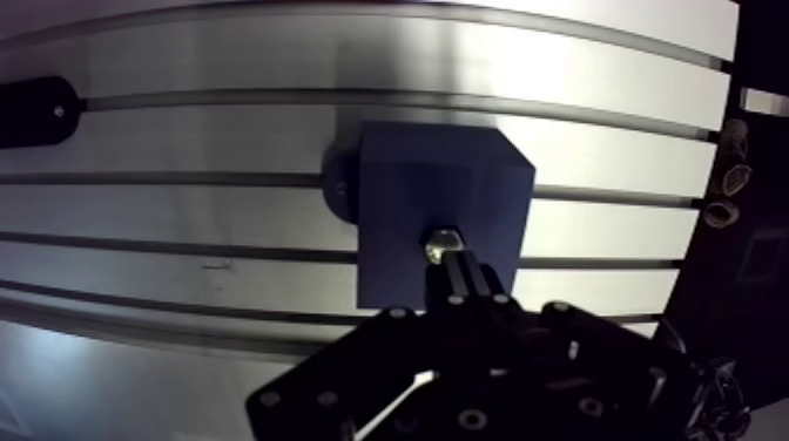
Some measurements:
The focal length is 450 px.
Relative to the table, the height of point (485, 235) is 70 mm.
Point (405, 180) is 70 mm above the table.
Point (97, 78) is 0 mm above the table.
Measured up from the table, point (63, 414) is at 16 mm.
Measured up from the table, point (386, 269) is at 71 mm.
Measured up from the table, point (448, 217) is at 70 mm.
